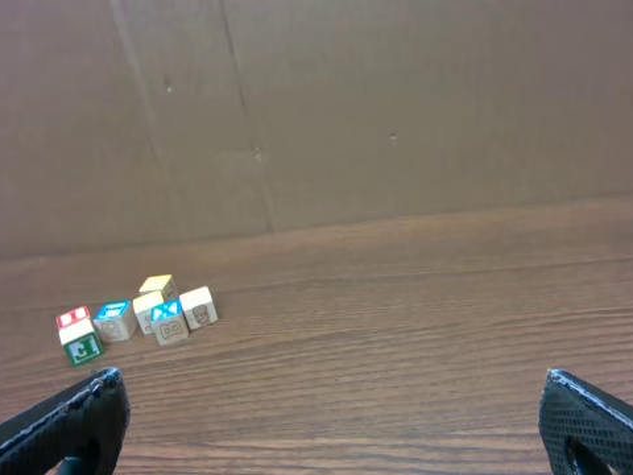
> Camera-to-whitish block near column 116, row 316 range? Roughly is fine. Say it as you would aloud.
forty-four centimetres
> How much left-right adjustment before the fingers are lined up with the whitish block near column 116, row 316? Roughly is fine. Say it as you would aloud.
twenty-two centimetres left
